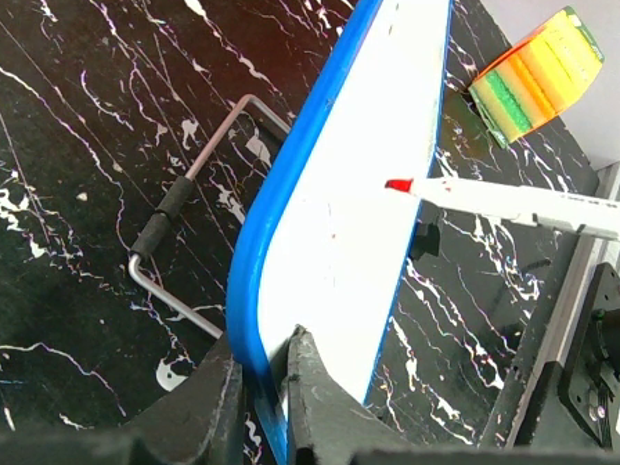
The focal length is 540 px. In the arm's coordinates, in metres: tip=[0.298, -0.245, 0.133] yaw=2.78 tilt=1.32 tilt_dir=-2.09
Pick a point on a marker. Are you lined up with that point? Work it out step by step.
Marker: pixel (530, 206)
Spot straight below the gripper: (262, 344)
Error right in the image ~ 0.046 m
Error up in the image ~ 0.030 m
Image right, in the arm's axes = (cos(yaw), sin(yaw)) = (cos(2.78), sin(2.78)) = (-0.935, 0.354)
Image up, in the arm's axes = (-sin(yaw), cos(yaw)) = (-0.354, -0.935)
Move = error right * image right + error up * image up = 0.046 * (-0.935, 0.354) + 0.030 * (-0.354, -0.935) = (-0.054, -0.012) m
New position = tip + move = (0.298, -0.245) + (-0.054, -0.012) = (0.244, -0.257) m
Length of the move = sqrt((-0.054)**2 + (-0.012)**2) = 0.055 m
Lined up (within 0.02 m)? 0.055 >= 0.02, so no
